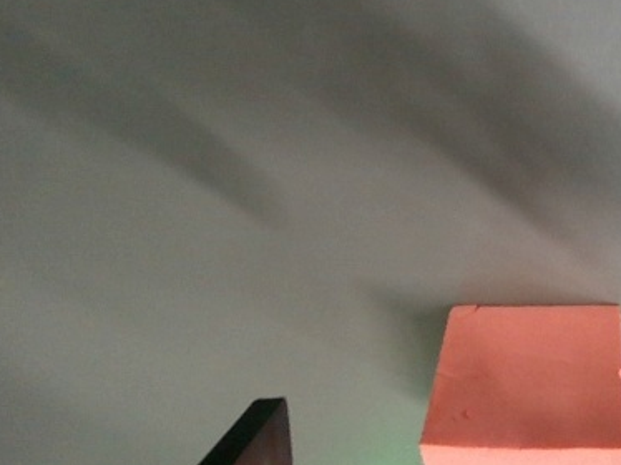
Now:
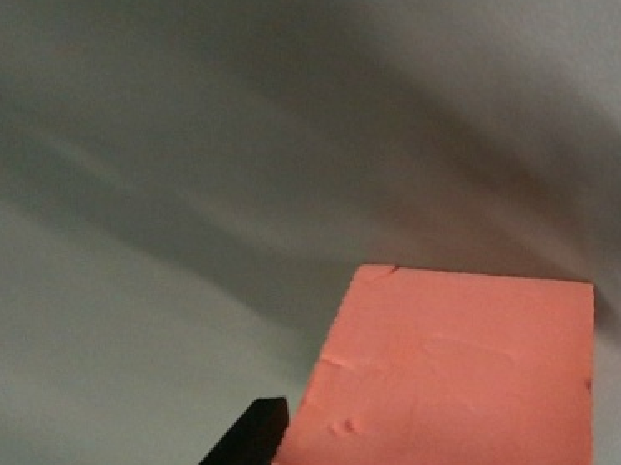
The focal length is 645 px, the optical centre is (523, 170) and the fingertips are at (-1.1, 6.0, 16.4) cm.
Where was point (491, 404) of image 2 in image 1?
[557, 394]
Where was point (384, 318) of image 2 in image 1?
[475, 342]
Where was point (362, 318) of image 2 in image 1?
[460, 343]
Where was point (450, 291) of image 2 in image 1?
[519, 320]
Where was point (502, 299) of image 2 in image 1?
[561, 322]
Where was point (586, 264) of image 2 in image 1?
[613, 288]
